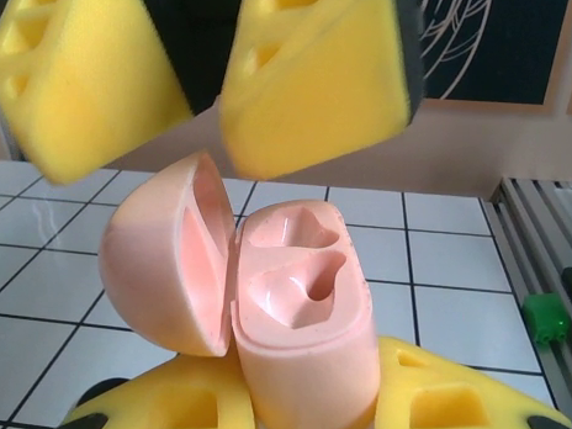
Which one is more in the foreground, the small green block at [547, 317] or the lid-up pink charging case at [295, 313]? the lid-up pink charging case
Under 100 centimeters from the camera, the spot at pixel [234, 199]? yes
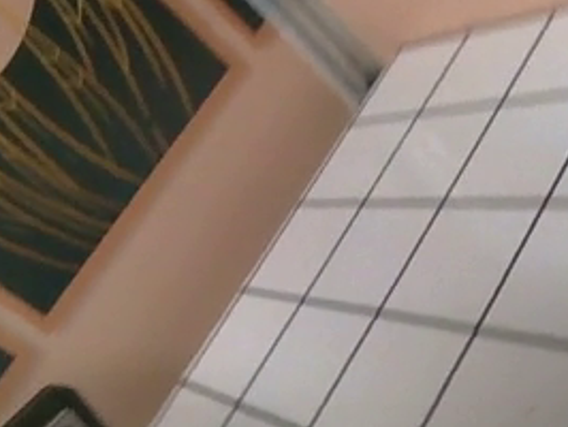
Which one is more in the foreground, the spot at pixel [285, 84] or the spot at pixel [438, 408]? the spot at pixel [438, 408]
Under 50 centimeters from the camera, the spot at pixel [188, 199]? no
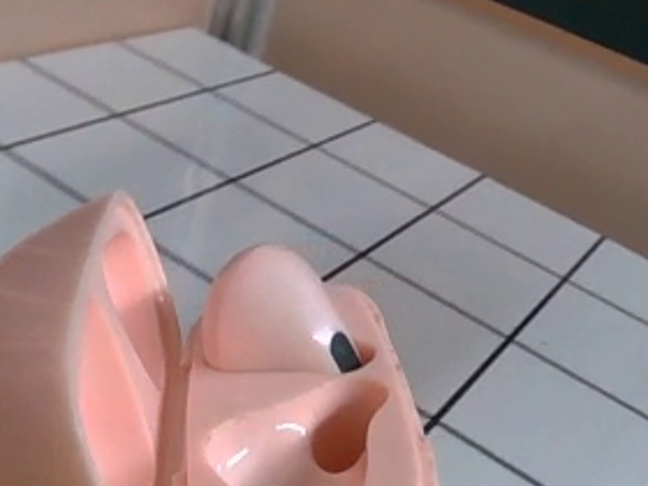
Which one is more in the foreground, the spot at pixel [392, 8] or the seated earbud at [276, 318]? the seated earbud at [276, 318]
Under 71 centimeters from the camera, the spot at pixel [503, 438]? yes
